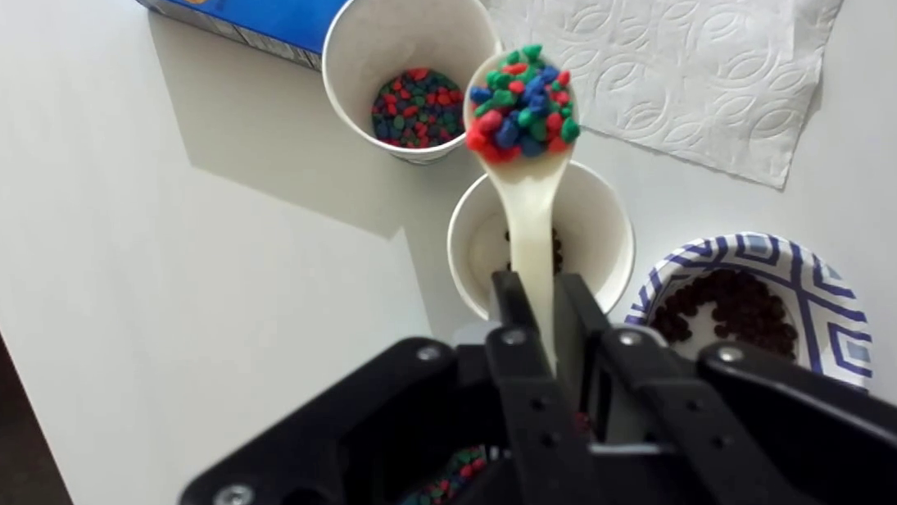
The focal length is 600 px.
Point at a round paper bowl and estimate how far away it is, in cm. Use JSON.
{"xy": [835, 321], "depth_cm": 36.6}
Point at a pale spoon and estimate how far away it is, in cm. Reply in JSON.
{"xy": [531, 207], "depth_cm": 18.2}
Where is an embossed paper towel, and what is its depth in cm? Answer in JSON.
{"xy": [675, 43], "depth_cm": 39.9}
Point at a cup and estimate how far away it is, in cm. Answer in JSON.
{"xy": [367, 48], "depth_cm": 33.5}
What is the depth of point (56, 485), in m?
1.162
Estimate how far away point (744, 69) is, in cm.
39.4
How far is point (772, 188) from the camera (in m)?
0.395
